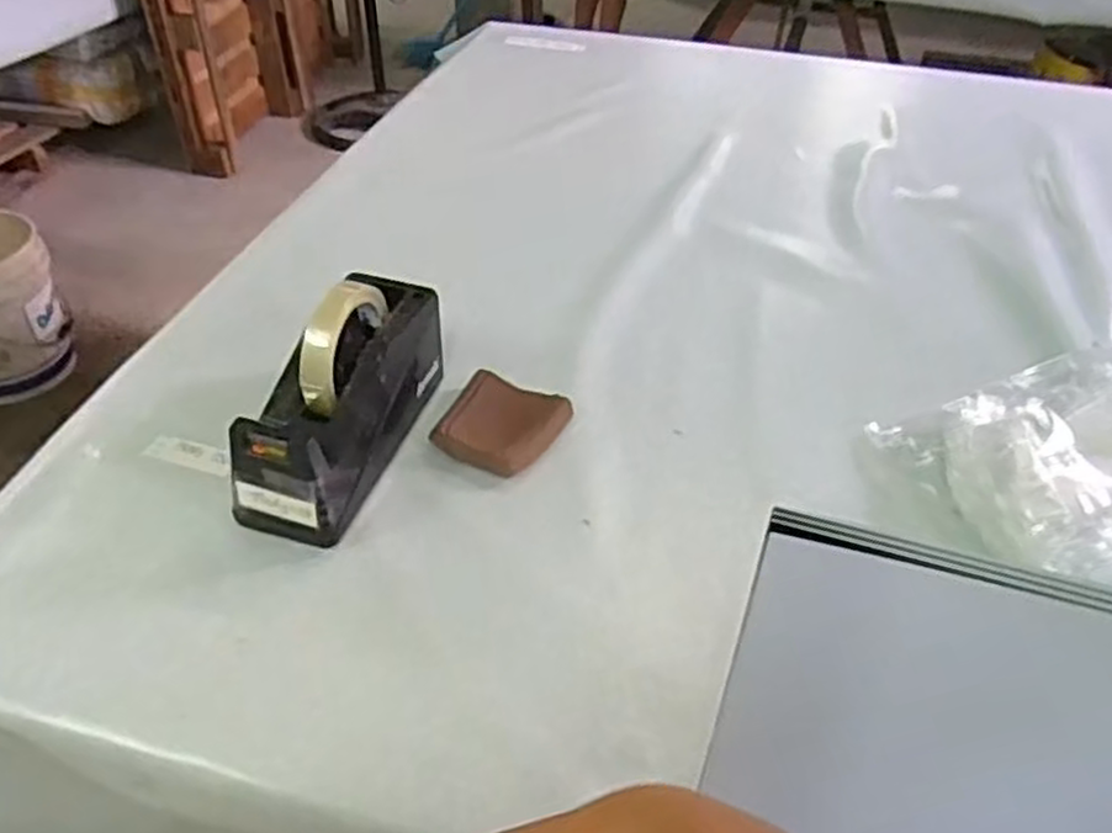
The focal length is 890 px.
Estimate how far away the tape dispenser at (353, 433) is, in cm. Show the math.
Endpoints: (414, 284), (253, 530)
Actual size ≈ 20.9 cm
Size in the image = √((414 - 253)² + (530 - 284)²) = 294 px
Distance from the camera = focal length × actual size / size in the image = 890 × 20.9 / 294 = 63.3 cm
